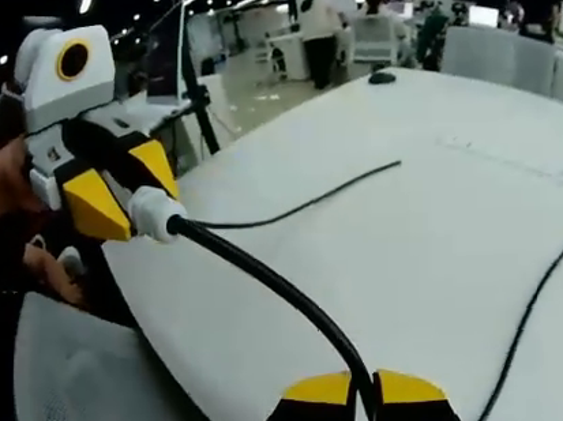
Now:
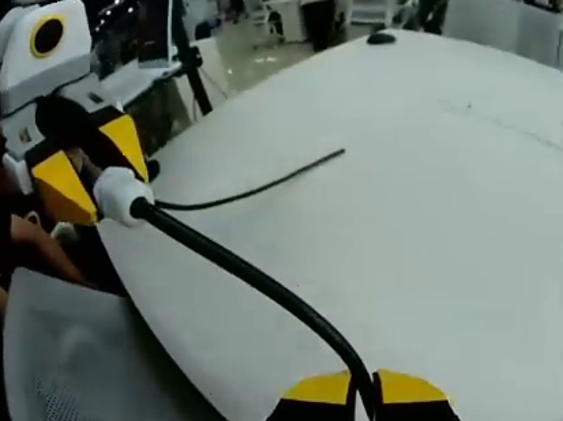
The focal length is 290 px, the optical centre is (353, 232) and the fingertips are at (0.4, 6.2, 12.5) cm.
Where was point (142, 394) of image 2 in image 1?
out of view
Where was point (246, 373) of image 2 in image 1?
[252, 394]
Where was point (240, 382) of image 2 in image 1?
[248, 405]
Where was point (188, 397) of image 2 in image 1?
out of view
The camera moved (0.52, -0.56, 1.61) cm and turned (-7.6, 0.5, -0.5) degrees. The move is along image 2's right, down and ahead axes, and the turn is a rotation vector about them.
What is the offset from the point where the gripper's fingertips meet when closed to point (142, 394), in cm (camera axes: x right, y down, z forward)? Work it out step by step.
Same point in image 1: out of view, so can't triangulate
Depth ≈ 19.1 cm
Right of the camera ≈ -20.5 cm
Down from the camera ≈ 15.8 cm
Offset = (right, down, depth) - fingertips = (-20.5, 15.8, 19.1) - (0.4, 6.2, 12.5) = (-20.9, 9.6, 6.6) cm
Between the fingers? no
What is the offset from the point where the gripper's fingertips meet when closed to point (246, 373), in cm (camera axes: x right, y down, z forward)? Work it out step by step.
Same point in image 1: (252, 394)
Lens distortion: too large to triangulate
Depth ≈ 22.4 cm
Right of the camera ≈ -9.6 cm
Down from the camera ≈ 12.7 cm
Offset = (right, down, depth) - fingertips = (-9.6, 12.7, 22.4) - (0.4, 6.2, 12.5) = (-10.0, 6.5, 9.9) cm
Between the fingers? no
